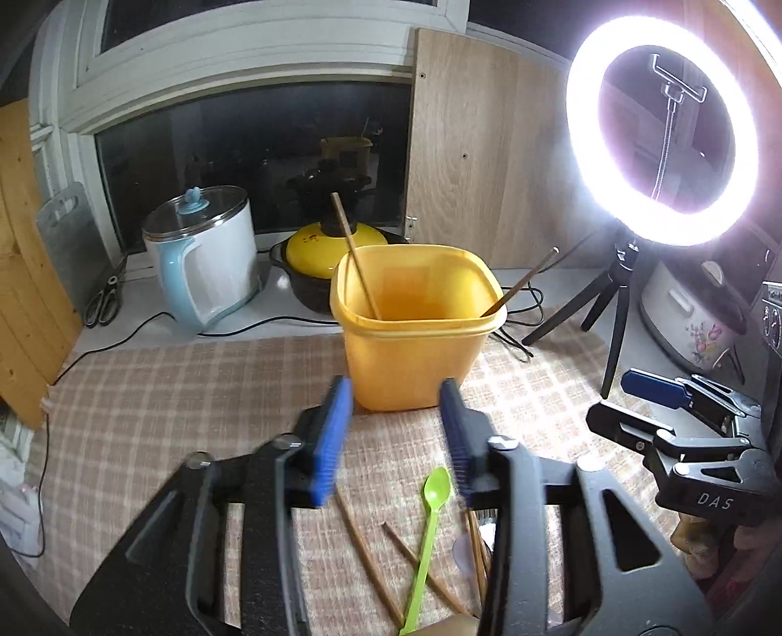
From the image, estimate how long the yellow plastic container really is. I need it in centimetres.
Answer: 17.2
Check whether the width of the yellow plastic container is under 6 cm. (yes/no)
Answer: No.
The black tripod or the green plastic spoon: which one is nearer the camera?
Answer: green plastic spoon
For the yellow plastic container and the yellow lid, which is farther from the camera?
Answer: yellow lid
